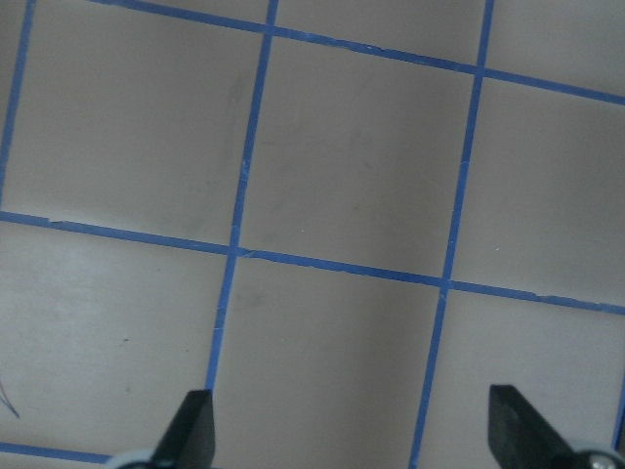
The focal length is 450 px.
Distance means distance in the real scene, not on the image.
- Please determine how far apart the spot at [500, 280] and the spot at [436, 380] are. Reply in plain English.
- The spot at [436, 380] lies at a distance from the spot at [500, 280] of about 13.3 centimetres.
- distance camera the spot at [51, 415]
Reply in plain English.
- The scene depth at the spot at [51, 415] is 47.3 centimetres.
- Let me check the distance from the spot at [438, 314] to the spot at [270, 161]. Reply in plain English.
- The segment joining the spot at [438, 314] and the spot at [270, 161] has a length of 25.0 centimetres.
